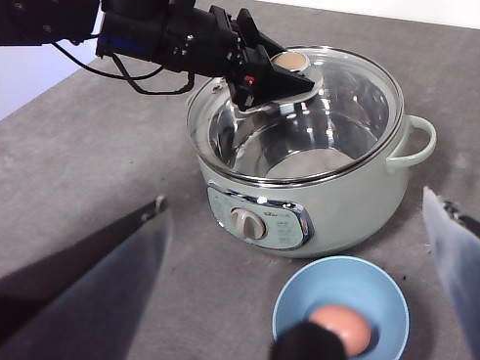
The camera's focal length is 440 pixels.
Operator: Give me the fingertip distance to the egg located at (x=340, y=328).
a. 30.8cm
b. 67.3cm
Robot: a
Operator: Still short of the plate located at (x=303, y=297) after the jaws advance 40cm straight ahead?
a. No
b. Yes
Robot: a
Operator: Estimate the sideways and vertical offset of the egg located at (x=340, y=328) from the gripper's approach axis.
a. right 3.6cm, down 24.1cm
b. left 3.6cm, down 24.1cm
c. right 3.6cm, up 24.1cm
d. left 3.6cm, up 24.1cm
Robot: a
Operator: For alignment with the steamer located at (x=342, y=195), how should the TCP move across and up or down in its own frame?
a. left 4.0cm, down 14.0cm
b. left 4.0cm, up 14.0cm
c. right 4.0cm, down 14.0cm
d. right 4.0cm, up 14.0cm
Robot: c
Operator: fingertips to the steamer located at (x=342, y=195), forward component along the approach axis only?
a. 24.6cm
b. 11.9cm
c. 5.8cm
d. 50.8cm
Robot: a
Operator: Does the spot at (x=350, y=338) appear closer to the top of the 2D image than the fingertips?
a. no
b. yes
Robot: a
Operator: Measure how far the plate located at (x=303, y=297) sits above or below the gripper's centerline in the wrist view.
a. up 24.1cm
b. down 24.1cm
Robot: b
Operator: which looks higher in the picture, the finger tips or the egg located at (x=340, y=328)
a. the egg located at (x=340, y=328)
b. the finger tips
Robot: b
